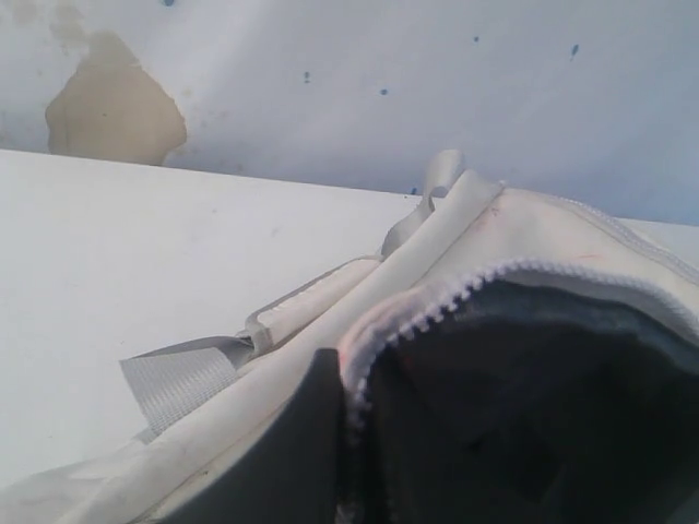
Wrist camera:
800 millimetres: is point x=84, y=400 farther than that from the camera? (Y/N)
N
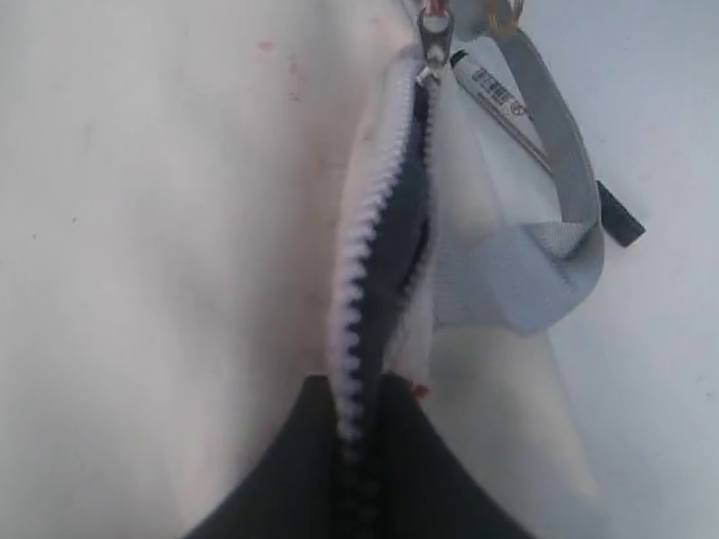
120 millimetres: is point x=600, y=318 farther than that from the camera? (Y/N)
Y
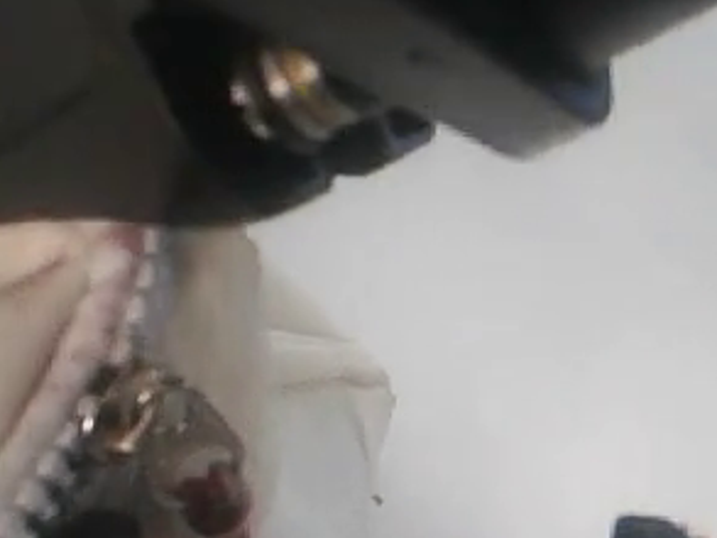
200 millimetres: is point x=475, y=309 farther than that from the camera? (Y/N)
Y
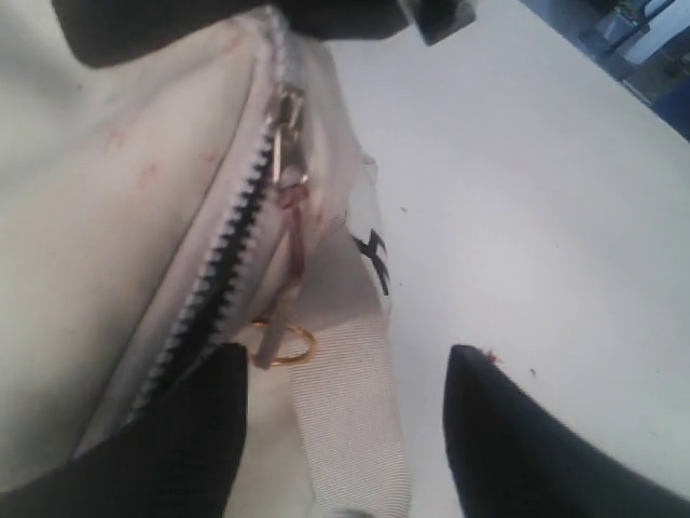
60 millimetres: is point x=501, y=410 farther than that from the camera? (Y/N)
Y
